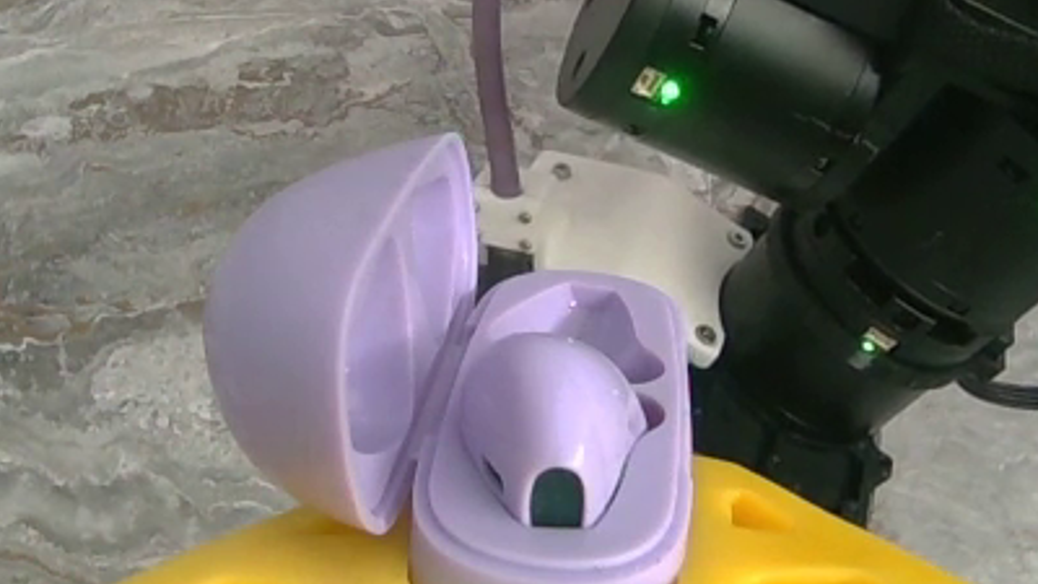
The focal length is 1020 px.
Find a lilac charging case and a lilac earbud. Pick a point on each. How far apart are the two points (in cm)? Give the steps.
Lilac charging case: pixel (351, 330), depth ≈ 7.1 cm
Lilac earbud: pixel (554, 424), depth ≈ 7.0 cm
Offset across the image ≈ 1.5 cm
Depth offset = 7.1 - 7.0 = 0.1 cm
Distance = √(offset across the image² + depth offset²) = √(1.5² + 0.1²) = 1.5 cm
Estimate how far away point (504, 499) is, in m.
0.071
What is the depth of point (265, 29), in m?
0.462
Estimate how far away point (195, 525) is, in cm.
30.2
